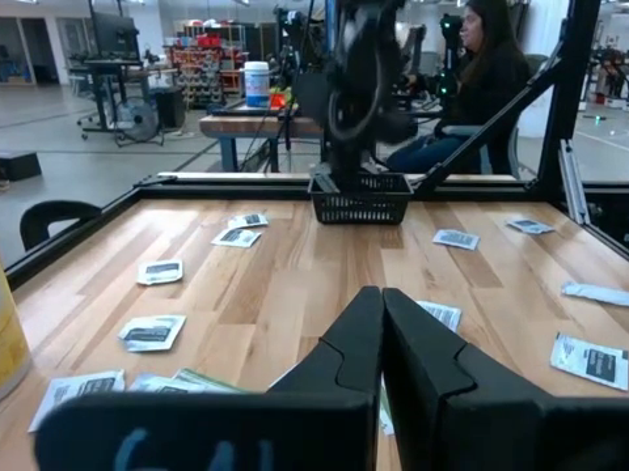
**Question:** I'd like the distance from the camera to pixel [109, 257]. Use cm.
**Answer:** 55.4 cm.

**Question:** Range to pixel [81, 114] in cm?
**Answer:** 451.5 cm.

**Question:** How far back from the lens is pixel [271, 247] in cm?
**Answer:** 57.2 cm.

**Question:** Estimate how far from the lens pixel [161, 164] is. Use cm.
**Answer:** 334.2 cm.

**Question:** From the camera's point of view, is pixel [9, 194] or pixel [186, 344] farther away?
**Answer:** Pixel [9, 194].

